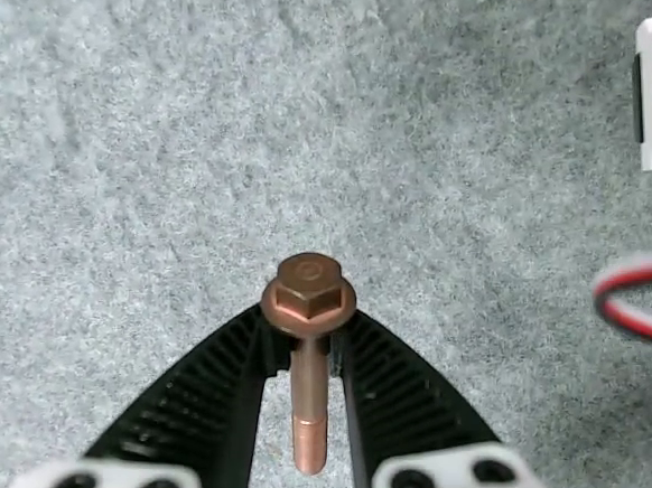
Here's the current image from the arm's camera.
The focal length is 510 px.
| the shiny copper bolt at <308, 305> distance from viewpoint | 11.1cm. |
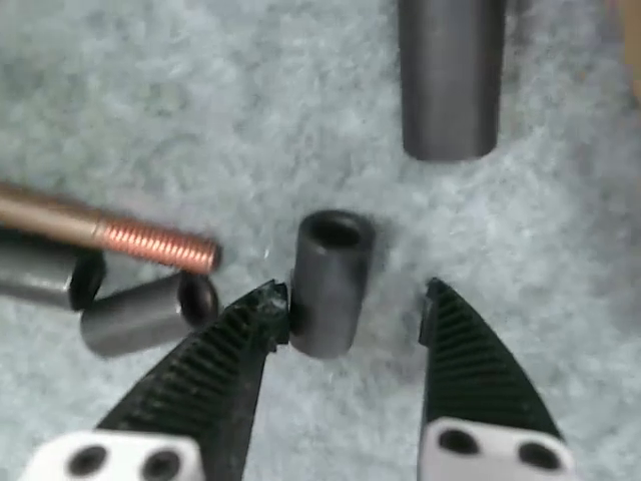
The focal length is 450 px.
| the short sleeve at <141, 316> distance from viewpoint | 11.8cm. |
